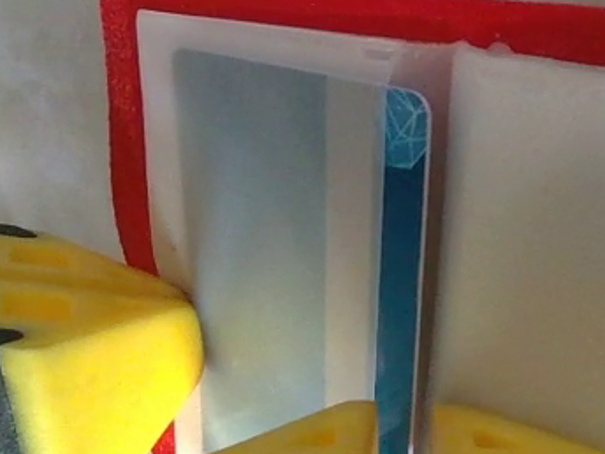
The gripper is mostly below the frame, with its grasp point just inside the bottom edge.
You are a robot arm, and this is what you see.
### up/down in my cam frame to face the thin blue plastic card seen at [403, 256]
up

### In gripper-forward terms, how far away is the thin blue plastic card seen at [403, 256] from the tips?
0.3 in

